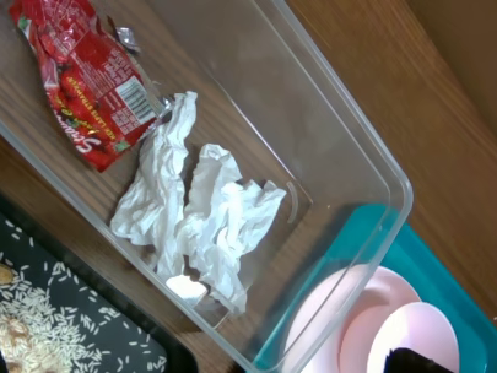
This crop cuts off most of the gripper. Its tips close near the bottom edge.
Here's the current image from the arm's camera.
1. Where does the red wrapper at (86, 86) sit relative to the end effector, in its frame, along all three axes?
7.7 cm left, 3.5 cm up and 22.3 cm forward, gripper frame.
